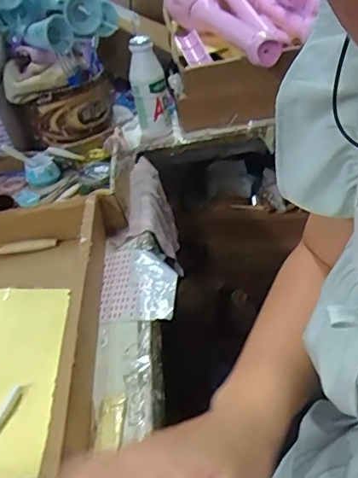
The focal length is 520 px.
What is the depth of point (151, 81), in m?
0.75
